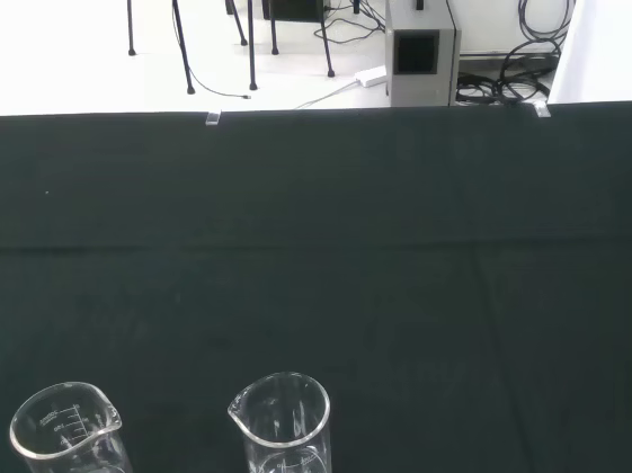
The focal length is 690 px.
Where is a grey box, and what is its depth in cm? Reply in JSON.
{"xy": [421, 51], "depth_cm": 229.6}
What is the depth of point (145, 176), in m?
0.908
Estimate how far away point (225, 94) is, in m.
2.697
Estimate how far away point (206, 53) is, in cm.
298.0
